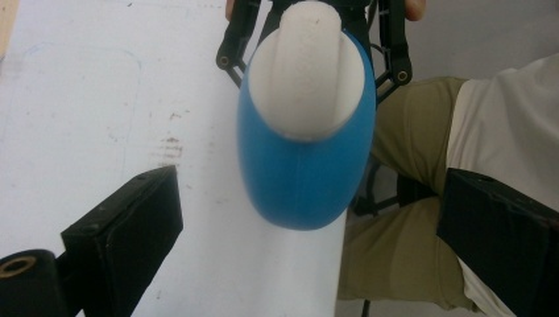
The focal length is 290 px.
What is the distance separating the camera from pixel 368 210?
2.970 feet

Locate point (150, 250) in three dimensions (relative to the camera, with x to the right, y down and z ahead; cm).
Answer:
(-3.6, 2.5, 7.9)

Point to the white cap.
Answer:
(303, 68)

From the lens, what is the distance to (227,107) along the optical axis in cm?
38.6

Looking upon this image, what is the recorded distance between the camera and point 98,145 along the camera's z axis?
1.271 feet

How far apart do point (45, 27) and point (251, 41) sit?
300mm

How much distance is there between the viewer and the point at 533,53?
3.368 feet

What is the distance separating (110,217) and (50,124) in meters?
0.43

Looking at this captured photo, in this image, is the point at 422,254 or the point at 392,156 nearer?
the point at 422,254

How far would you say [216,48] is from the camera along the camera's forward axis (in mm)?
399

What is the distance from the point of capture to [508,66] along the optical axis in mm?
1026

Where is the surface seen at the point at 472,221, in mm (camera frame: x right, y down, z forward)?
(54, 18, 80)

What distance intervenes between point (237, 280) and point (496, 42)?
1231 millimetres

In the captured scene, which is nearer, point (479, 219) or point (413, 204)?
point (479, 219)

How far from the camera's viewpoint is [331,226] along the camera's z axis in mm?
361

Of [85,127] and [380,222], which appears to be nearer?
[85,127]

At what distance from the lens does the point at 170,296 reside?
36.1 centimetres

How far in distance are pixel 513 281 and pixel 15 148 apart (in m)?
0.53
